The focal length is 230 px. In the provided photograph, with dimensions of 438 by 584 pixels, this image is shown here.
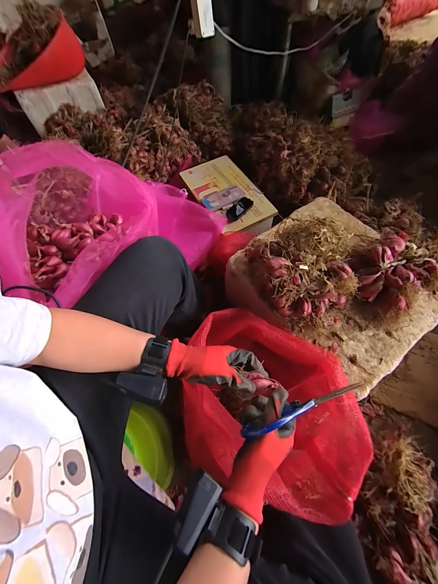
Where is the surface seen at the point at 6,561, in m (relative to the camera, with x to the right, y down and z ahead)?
(-0.156, 0.198, 0.173)

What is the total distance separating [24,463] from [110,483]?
0.174 metres

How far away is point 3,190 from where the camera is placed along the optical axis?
1.161ft

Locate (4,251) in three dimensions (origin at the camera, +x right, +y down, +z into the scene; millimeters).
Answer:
(-360, -68, 391)

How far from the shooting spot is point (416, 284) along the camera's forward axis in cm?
46.0

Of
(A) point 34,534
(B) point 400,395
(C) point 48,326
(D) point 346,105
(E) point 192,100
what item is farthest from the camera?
(D) point 346,105

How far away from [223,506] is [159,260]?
1.184 ft

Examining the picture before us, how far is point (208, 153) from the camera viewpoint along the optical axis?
1.103 metres

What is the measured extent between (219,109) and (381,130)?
37.91 inches

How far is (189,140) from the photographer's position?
3.507 feet

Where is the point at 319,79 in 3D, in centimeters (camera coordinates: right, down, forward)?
(53.1, -112.4, 116.4)

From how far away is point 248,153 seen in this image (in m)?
0.991

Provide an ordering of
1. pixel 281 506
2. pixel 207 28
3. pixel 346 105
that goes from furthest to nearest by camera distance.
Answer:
pixel 346 105 → pixel 207 28 → pixel 281 506

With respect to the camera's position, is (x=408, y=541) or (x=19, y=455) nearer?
(x=19, y=455)

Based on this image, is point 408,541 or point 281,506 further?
point 408,541

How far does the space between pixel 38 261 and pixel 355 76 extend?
173.3cm

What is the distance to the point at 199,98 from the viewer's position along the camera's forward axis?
1.186m

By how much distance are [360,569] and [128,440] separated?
17.49 inches

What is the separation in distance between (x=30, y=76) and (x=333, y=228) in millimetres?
1588

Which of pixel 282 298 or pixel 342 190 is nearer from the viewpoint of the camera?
pixel 282 298

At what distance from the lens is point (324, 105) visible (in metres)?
1.269

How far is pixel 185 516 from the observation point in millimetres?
267

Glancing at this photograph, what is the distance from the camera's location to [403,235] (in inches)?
19.94
